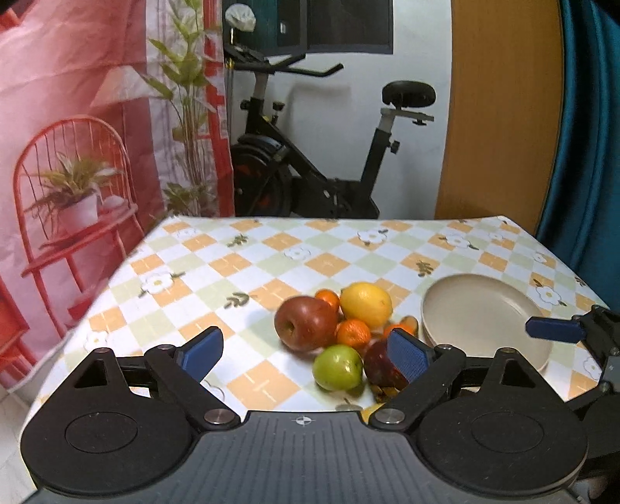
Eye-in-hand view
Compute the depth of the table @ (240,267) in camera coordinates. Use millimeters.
approximately 454 mm
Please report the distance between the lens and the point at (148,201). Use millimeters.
approximately 885 mm
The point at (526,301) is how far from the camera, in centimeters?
approximately 32.5 cm
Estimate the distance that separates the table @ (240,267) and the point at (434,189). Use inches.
approximately 45.0 in
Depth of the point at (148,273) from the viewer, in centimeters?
approximately 43.7 cm
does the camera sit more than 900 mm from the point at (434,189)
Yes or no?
yes
